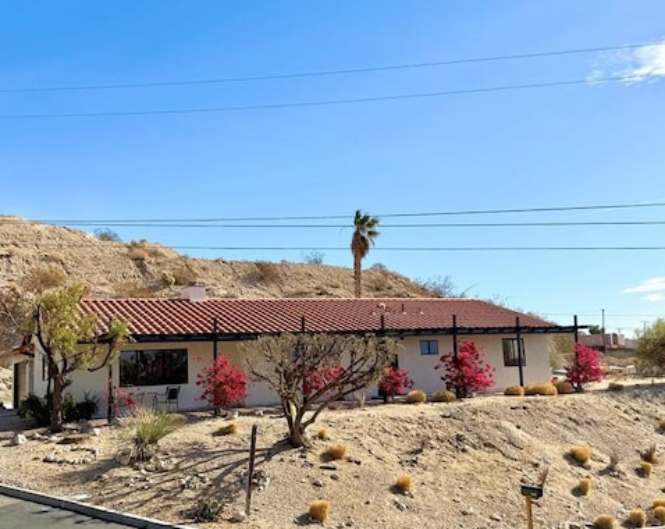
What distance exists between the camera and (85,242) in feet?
228

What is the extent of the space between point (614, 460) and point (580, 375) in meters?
8.33

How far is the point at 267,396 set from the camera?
90.1 feet

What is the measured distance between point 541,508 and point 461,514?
8.89ft

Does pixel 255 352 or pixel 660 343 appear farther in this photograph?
pixel 660 343

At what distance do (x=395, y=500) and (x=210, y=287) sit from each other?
4930 cm

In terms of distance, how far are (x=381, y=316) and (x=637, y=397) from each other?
10655mm

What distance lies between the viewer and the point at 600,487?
70.9 ft

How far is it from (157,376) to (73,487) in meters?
8.94

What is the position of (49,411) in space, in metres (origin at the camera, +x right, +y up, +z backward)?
(-8.86, -4.60, -22.74)

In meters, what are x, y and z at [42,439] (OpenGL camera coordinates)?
(-8.15, -4.91, -20.44)

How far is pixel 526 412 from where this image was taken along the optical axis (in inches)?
1015

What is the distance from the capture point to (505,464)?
69.9 feet

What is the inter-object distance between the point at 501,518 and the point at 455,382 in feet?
35.4

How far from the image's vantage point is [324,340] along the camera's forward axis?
67.6 feet

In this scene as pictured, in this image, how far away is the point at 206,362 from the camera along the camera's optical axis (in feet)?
87.6

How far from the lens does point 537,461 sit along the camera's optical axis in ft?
72.0

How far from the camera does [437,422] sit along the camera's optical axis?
23.2m

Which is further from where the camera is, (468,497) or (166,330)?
(166,330)

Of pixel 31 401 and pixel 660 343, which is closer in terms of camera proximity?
pixel 31 401

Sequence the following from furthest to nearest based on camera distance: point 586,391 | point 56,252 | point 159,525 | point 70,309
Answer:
1. point 56,252
2. point 586,391
3. point 70,309
4. point 159,525

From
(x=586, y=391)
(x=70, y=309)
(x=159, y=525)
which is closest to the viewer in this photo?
(x=159, y=525)

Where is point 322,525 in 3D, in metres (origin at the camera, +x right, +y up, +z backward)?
(-0.23, -5.53, -15.74)
